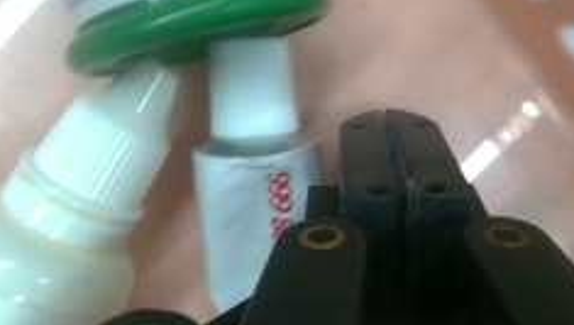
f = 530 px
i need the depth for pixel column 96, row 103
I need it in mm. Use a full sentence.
Pixel column 96, row 103 has a depth from the camera of 86mm.
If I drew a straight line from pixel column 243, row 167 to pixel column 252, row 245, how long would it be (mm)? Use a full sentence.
A string stretched from pixel column 243, row 167 to pixel column 252, row 245 would measure 13mm.
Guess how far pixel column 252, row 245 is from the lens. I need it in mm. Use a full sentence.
The estimated depth of pixel column 252, row 245 from the camera is 84mm.
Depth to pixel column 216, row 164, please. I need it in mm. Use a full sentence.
Measured from the camera, pixel column 216, row 164 is 87mm away.
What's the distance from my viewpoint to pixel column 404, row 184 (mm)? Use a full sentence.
The distance from the camera to pixel column 404, row 184 is 79mm.
